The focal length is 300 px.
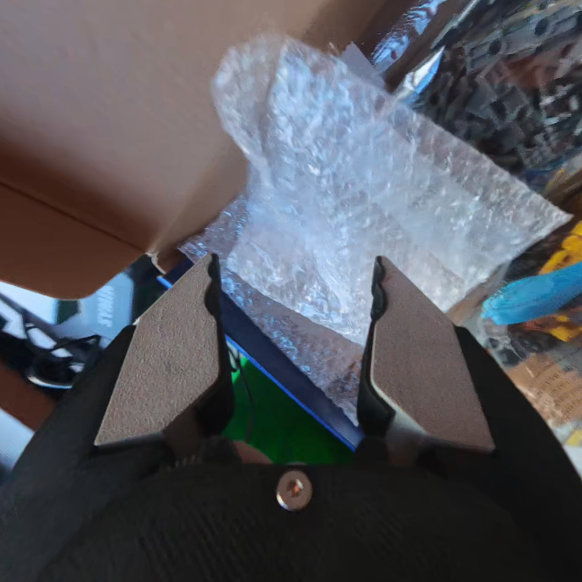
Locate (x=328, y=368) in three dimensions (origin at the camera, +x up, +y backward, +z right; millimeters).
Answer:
(-54, -207, 26)

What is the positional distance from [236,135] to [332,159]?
53mm

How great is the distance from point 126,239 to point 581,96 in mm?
226

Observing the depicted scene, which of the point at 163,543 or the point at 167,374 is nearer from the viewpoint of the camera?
the point at 163,543

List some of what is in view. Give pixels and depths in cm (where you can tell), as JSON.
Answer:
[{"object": "crumpled clear plastic bag", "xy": [345, 179]}, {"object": "dark blue kit box", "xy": [269, 354], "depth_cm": 20.9}]

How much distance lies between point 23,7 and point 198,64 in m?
0.057

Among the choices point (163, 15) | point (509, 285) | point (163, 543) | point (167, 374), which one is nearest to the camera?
point (163, 543)

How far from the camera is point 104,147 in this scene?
136 millimetres

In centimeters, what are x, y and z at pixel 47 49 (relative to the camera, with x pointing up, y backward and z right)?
(8.9, -10.8, -8.9)

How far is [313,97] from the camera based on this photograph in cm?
14.1

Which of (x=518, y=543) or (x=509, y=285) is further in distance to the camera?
(x=509, y=285)

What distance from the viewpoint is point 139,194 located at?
0.155 metres

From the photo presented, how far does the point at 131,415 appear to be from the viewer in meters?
0.067

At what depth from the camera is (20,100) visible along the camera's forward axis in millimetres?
120

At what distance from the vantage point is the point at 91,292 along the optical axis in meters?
0.148

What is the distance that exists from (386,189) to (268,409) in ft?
0.673

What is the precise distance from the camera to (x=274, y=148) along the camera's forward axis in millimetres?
155

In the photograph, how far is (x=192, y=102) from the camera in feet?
0.411
